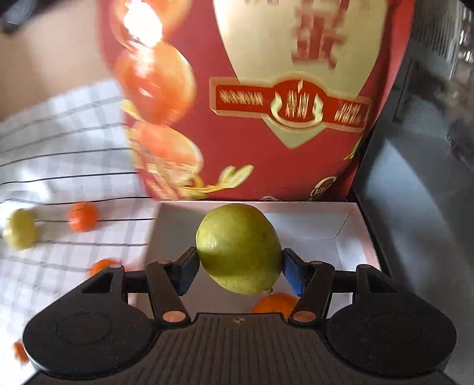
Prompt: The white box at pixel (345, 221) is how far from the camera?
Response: 216 millimetres

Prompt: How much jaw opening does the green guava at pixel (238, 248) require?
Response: 48 millimetres

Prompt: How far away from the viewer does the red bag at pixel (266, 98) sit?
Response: 139 millimetres

